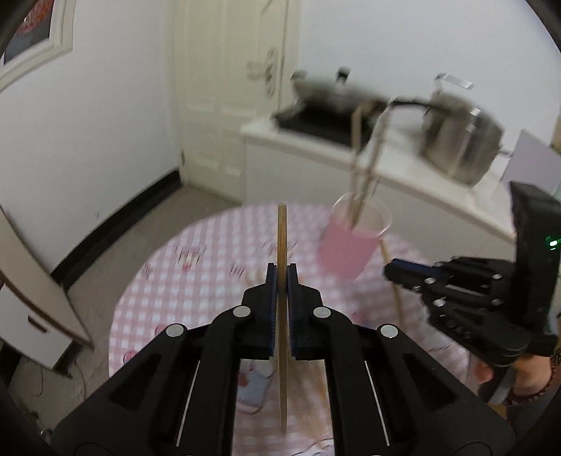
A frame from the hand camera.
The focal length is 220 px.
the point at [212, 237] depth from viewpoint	36 centimetres
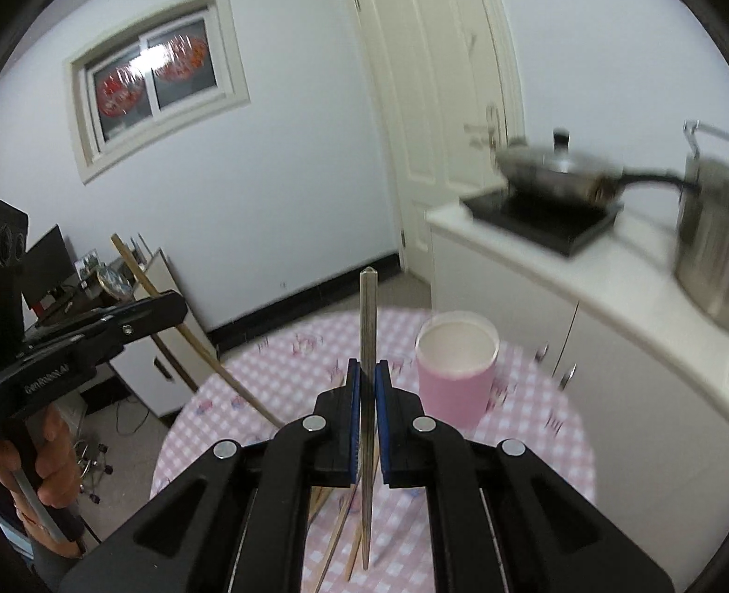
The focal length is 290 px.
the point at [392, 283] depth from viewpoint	182 centimetres
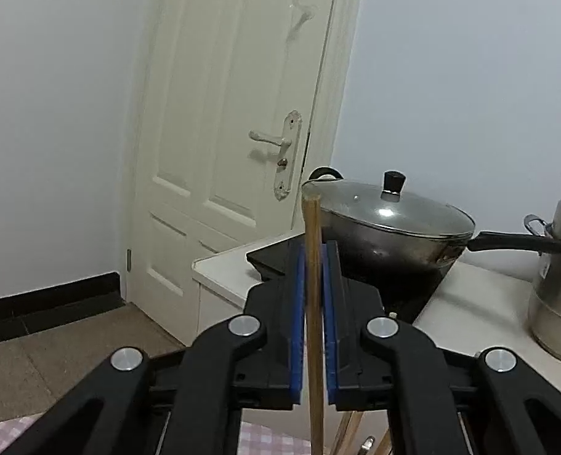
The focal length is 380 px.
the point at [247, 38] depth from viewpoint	105 centimetres
